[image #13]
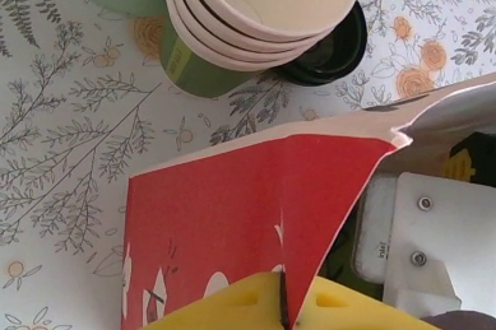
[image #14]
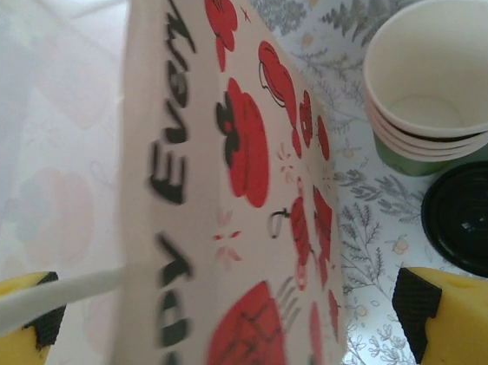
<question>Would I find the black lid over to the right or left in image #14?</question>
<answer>Right</answer>
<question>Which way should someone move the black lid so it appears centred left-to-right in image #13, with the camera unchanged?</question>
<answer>Left</answer>
